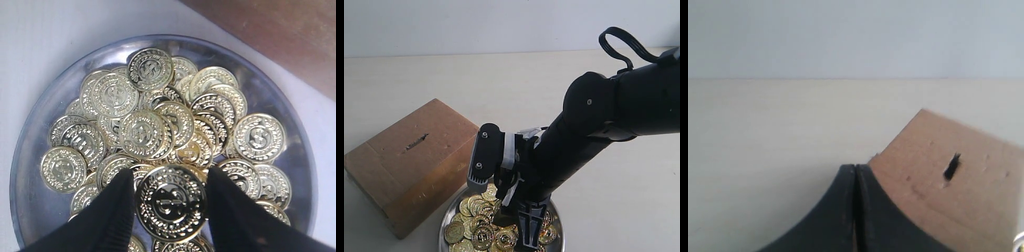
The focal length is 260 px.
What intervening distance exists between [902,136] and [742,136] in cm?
29.3

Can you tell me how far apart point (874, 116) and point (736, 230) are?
324 mm

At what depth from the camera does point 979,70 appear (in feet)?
2.40

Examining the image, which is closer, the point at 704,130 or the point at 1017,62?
the point at 704,130

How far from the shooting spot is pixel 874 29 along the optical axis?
61.8 cm

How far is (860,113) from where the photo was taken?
0.55 metres

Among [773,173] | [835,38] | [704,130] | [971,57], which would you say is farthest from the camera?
[971,57]

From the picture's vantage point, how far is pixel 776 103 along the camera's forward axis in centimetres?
55.1

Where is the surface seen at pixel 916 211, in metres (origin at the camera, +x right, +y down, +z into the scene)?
(0.048, 0.077, 0.205)

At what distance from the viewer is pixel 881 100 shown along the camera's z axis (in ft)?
1.97

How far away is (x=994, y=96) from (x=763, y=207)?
598 millimetres

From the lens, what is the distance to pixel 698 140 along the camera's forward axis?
1.414 feet

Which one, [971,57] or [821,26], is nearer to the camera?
[821,26]

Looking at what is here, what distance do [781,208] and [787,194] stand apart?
0.02 metres

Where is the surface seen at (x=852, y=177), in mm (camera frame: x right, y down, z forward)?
(-1, 24, 100)

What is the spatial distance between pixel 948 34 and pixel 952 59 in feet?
0.24

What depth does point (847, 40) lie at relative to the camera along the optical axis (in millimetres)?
623

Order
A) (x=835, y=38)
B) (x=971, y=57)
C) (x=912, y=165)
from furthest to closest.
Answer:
(x=971, y=57) > (x=835, y=38) > (x=912, y=165)

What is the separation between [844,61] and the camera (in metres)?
0.65

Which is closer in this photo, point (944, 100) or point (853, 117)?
point (853, 117)

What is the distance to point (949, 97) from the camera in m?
0.64

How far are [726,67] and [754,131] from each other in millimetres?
240

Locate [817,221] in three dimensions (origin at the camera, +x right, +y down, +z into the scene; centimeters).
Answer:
(-1.0, 2.9, 7.1)
